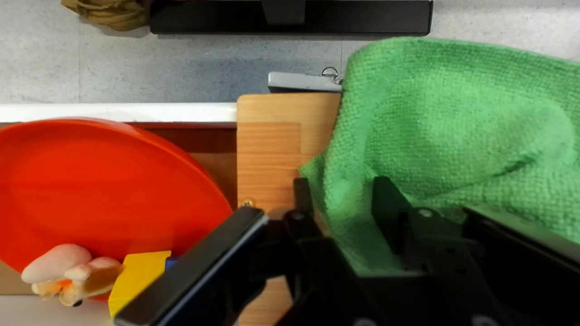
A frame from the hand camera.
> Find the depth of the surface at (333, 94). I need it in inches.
7.4 inches.
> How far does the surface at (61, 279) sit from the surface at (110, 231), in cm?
4.6 centimetres.
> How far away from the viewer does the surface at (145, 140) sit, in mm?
201 millimetres.
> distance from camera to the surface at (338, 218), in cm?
16.7 centimetres.
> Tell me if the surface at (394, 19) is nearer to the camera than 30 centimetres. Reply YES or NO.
NO.
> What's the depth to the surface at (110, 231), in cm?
26.9 centimetres.
